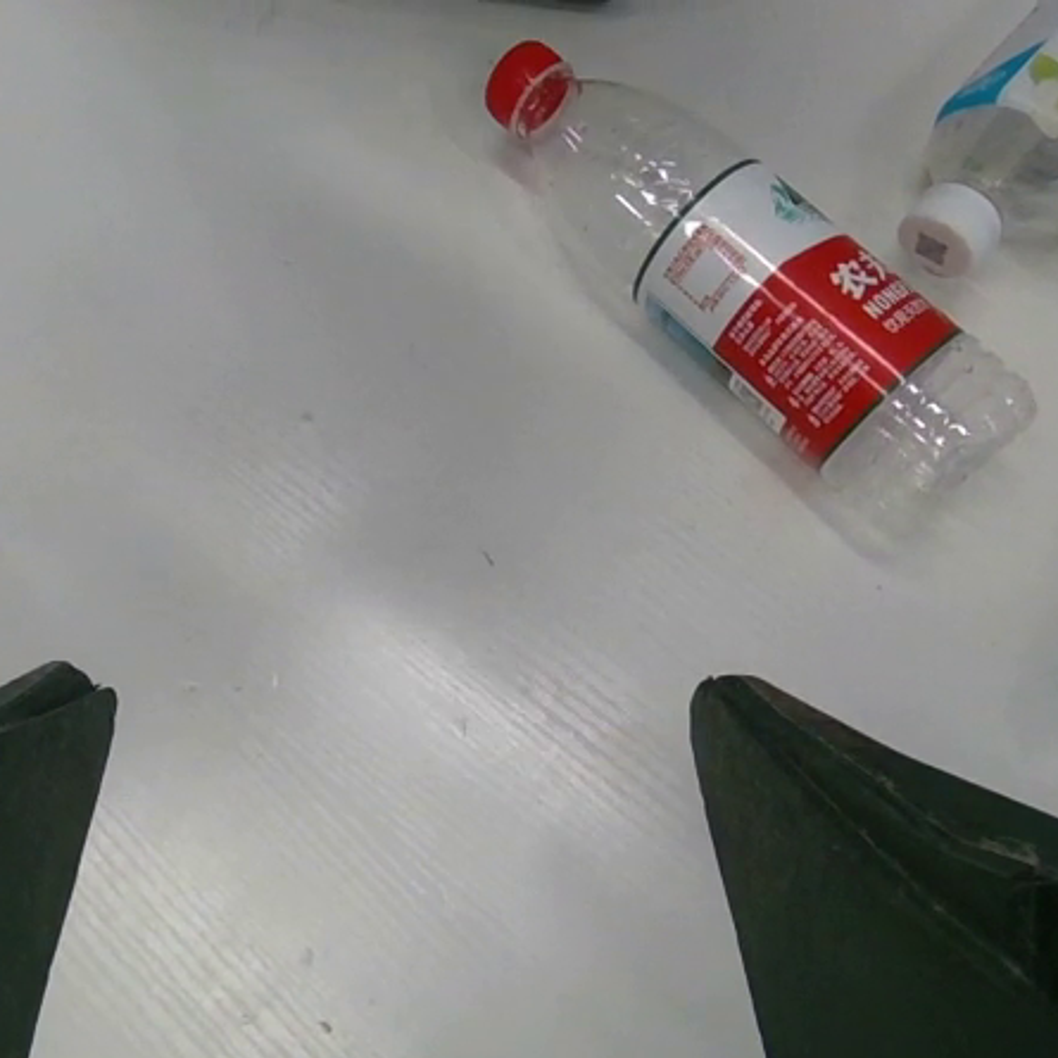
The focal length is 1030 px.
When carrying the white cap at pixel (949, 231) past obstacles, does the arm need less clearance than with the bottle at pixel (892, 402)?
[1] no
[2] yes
[2] yes
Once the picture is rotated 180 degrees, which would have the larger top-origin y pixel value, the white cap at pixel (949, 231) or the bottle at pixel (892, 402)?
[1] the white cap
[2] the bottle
[1] the white cap
